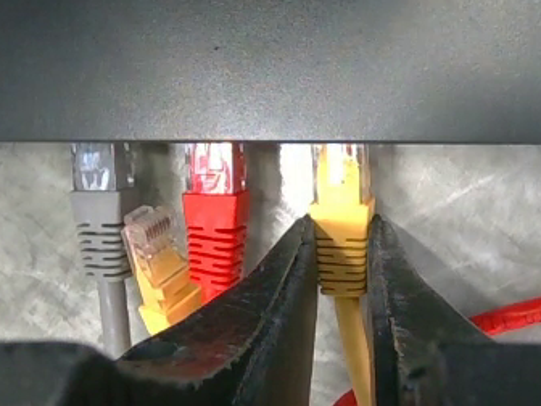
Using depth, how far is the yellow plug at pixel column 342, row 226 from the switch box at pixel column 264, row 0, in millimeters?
50 mm
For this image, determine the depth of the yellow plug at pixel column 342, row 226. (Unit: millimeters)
138 mm
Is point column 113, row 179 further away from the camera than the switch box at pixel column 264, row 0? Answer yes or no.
yes
